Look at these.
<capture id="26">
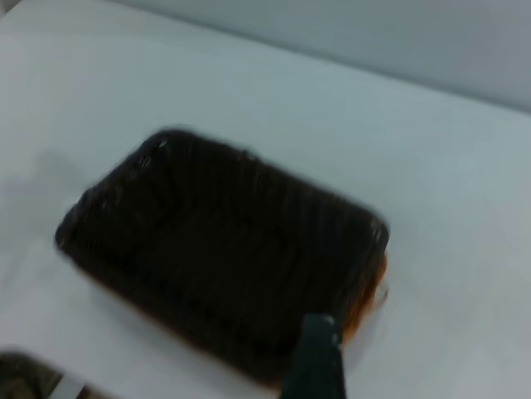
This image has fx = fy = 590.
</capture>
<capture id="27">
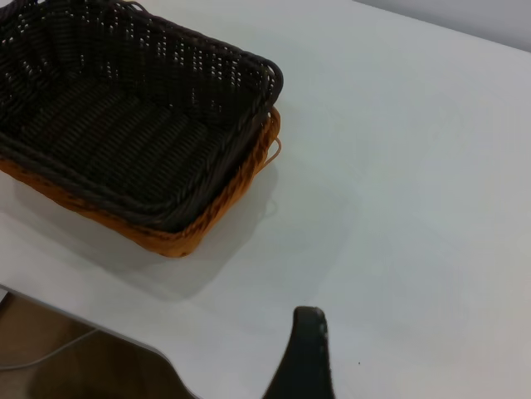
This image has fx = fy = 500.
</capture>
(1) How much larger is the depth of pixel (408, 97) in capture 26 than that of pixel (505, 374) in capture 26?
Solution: 20 cm
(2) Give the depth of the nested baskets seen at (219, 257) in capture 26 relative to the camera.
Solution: 64 cm
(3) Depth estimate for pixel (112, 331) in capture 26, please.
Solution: 63 cm
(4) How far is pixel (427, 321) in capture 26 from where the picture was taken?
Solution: 60 cm
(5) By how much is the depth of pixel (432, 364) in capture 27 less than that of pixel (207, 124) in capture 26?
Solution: 34 cm
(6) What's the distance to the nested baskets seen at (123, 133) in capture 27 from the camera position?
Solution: 52 cm
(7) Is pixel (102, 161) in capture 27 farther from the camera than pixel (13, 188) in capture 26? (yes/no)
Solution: No
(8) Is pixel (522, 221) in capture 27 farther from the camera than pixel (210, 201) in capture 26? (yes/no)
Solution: No
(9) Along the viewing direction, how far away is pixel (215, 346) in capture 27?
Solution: 43 cm
